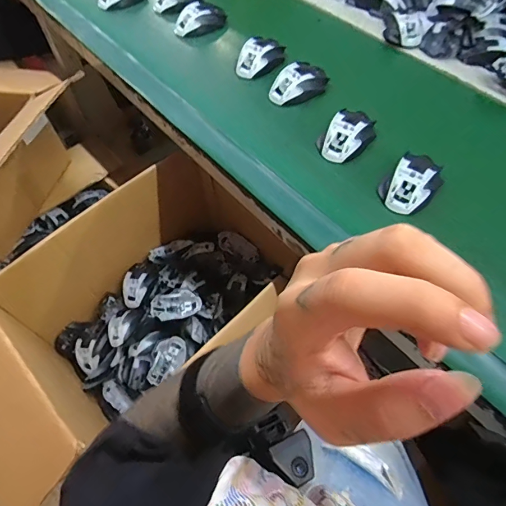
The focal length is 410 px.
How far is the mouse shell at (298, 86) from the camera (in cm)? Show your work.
Edge pixels: (268, 97), (324, 71)
True span ≈ 11.2 cm
Span in the image = √((324 - 268)² + (97 - 71)²) = 62 px
Depth = focal length × true span / span in the image = 410 × 11.2 / 62 = 74.1 cm
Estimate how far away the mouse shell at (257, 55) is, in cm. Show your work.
Edge pixels: (237, 58), (284, 58)
True span ≈ 9.1 cm
Span in the image = 284 - 237 = 47 px
Depth = focal length × true span / span in the image = 410 × 9.1 / 47 = 79.4 cm
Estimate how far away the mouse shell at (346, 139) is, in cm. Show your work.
Edge pixels: (365, 113), (327, 161)
True span ≈ 10.0 cm
Span in the image = √((365 - 327)² + (161 - 113)²) = 61 px
Depth = focal length × true span / span in the image = 410 × 10.0 / 61 = 67.2 cm
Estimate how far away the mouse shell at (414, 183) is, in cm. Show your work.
Edge pixels: (431, 158), (390, 211)
True span ≈ 10.0 cm
Span in the image = √((431 - 390)² + (211 - 158)²) = 67 px
Depth = focal length × true span / span in the image = 410 × 10.0 / 67 = 61.2 cm
